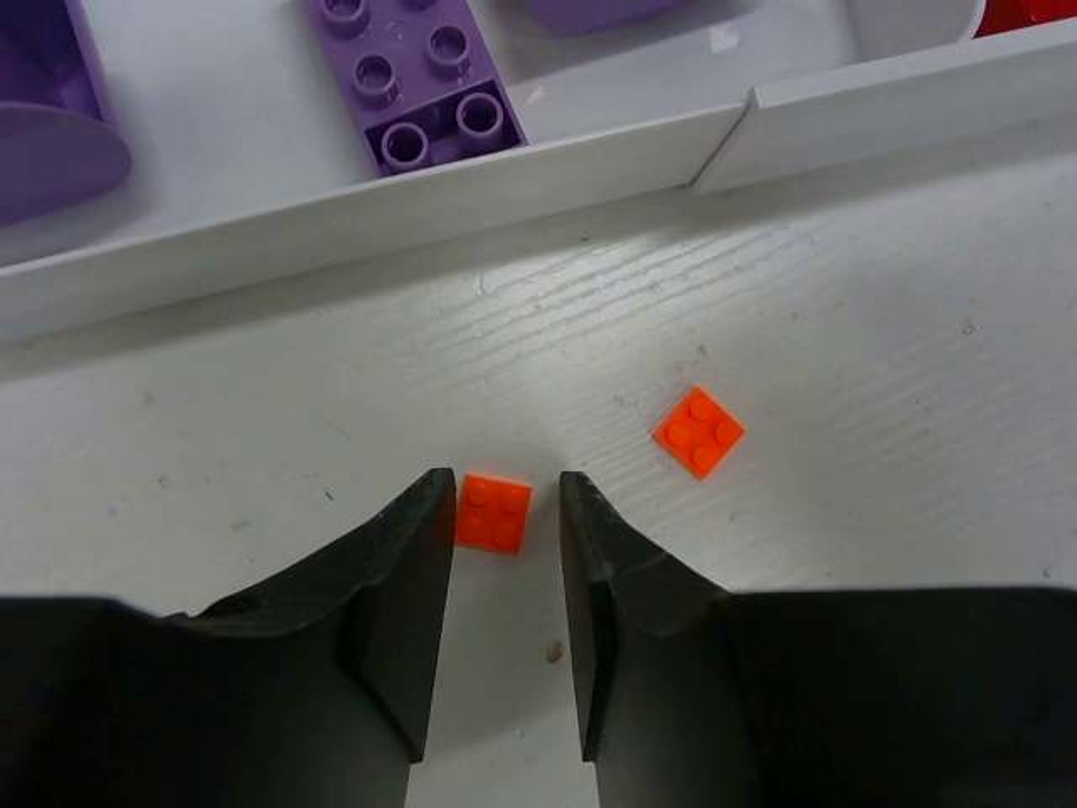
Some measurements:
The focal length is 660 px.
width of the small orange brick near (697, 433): 1.6 centimetres
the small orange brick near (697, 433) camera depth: 15.6 centimetres
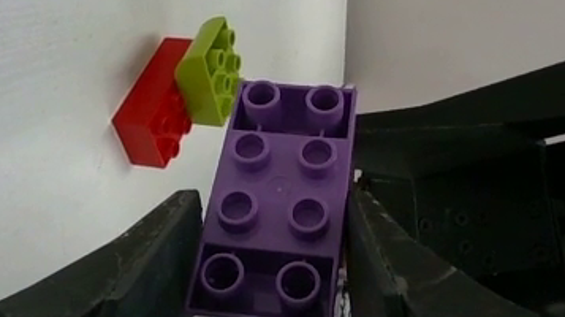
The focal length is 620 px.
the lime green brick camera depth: 29.5 centimetres
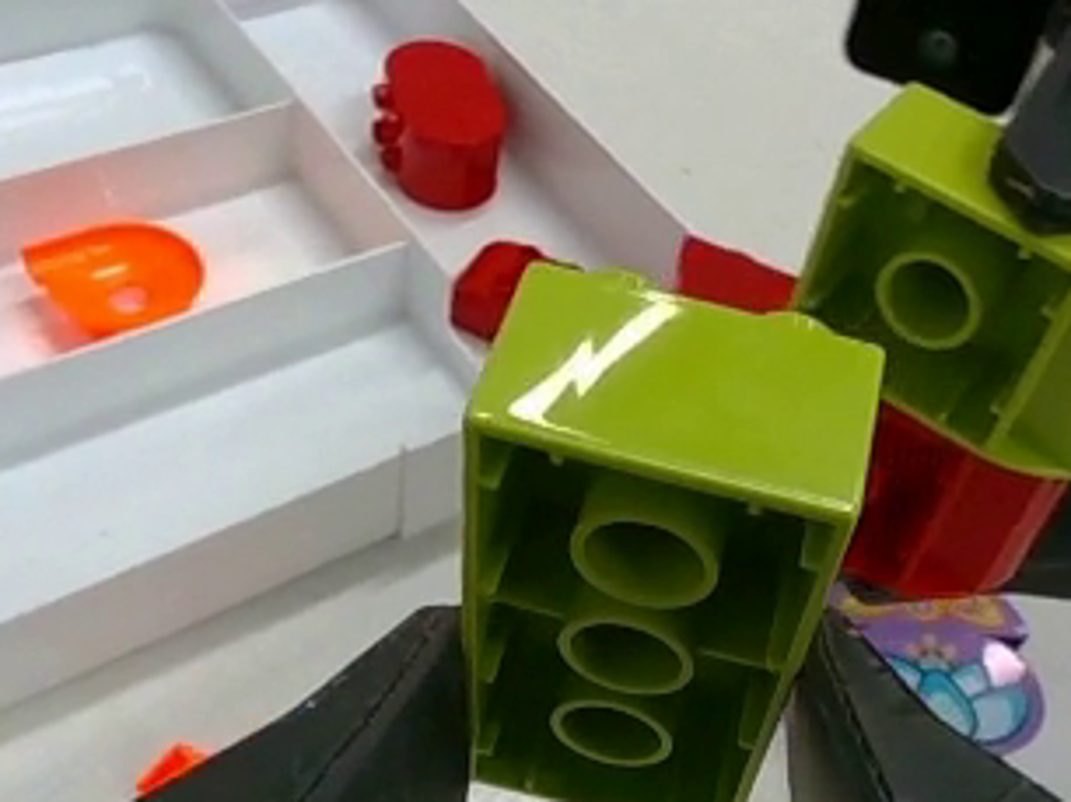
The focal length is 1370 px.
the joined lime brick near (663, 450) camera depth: 11.0 centimetres
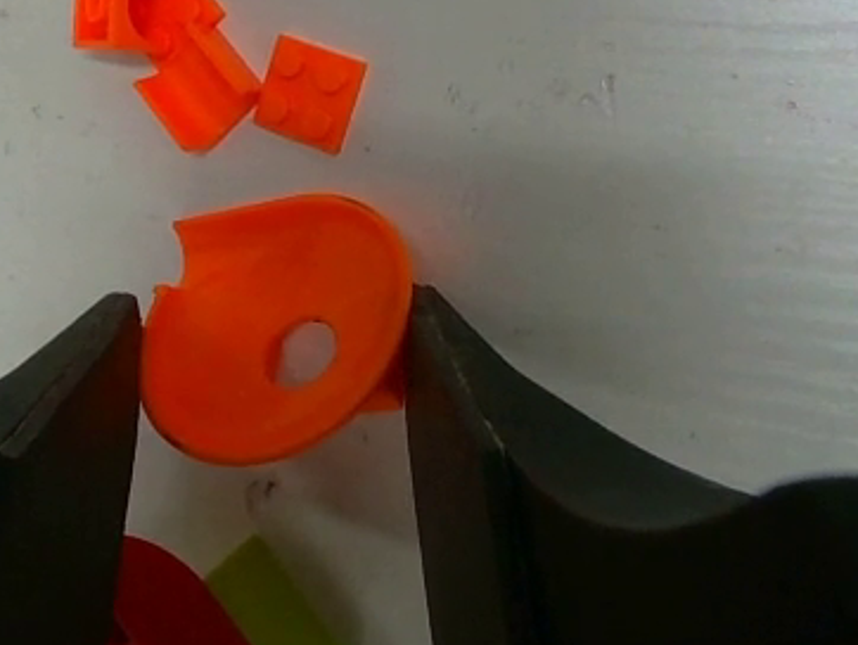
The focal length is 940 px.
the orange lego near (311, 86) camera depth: 15.5 centimetres
